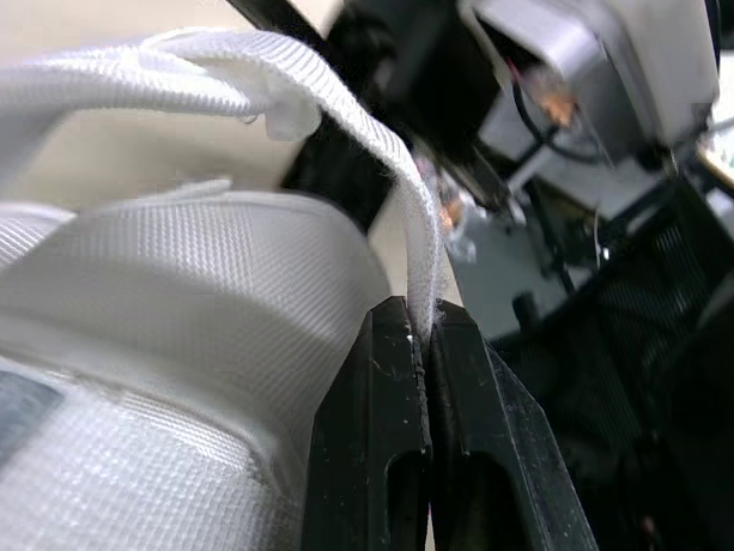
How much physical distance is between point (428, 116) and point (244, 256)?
2.60 inches

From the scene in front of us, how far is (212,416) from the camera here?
82 millimetres

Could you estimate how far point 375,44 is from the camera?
5.45 inches

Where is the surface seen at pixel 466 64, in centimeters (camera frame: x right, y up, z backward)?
(2.8, 5.9, -13.1)

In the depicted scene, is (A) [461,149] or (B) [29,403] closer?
(B) [29,403]

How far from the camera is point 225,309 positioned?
9.1 centimetres

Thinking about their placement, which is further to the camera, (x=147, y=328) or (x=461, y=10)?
(x=461, y=10)

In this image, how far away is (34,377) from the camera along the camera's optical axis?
0.245 ft

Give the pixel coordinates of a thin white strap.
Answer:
(380,143)

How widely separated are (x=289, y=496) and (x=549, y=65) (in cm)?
9.4

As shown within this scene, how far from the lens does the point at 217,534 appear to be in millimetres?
68

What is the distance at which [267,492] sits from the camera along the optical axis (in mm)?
76

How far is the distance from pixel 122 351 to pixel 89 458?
2.0cm

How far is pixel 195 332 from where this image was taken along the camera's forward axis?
0.086m

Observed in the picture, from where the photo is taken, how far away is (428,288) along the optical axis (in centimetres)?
7.9

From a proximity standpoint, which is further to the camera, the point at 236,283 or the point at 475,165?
the point at 475,165

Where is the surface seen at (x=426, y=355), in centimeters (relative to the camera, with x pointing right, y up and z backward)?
(0.9, -1.2, -7.3)

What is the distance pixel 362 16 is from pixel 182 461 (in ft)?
0.407
